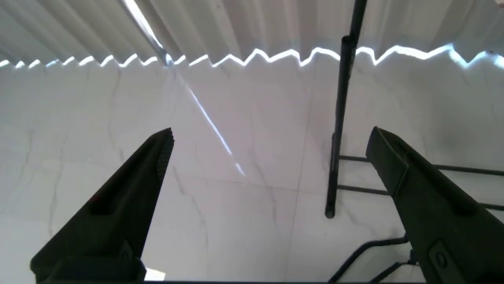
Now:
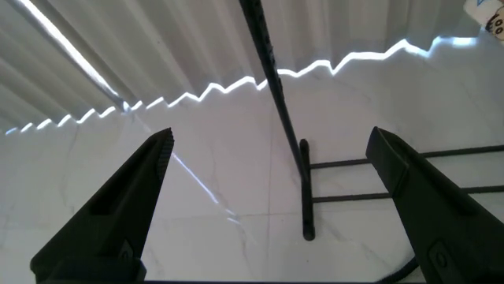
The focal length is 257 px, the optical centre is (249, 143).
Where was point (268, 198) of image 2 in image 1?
[299, 176]
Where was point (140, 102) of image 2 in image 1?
[184, 56]
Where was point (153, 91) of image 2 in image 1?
[199, 49]
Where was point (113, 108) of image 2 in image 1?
[156, 58]
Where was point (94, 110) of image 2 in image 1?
[136, 56]
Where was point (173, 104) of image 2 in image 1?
[217, 64]
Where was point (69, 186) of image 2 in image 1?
[117, 130]
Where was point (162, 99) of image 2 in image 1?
[207, 56]
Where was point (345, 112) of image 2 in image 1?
[379, 111]
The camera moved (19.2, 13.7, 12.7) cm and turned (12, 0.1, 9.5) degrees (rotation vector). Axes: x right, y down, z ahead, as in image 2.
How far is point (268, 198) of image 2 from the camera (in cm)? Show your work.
In image 1: (299, 176)
Lens distortion: small
With the camera's turn undone = (299, 176) rotated by (-12, -0.1, -9.5) degrees = (310, 223)
Parallax in x = 310 - 268 = 42 px
Pixels from centre = 310 - 249 = 61 px
Depth = (focal length * move right - pixels from centre * move ahead) / parallax = (257 * 19.2 - 61 * 12.7) / 42 = (4934.4 - 774.7) / 42 = 4159.7 / 42 = 99.0 cm
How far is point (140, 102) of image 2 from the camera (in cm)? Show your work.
In image 1: (184, 56)
Lens distortion: small
With the camera's turn undone = (184, 56) rotated by (-12, -0.1, -9.5) degrees = (178, 124)
Parallax in x = 178 - 140 = 38 px
Pixels from centre = 178 - 249 = -71 px
Depth = (focal length * move right - pixels from centre * move ahead) / parallax = (257 * 19.2 - (-71) * 12.7) / 38 = (4934.4 - (-901.7)) / 38 = 5836.1 / 38 = 153.6 cm
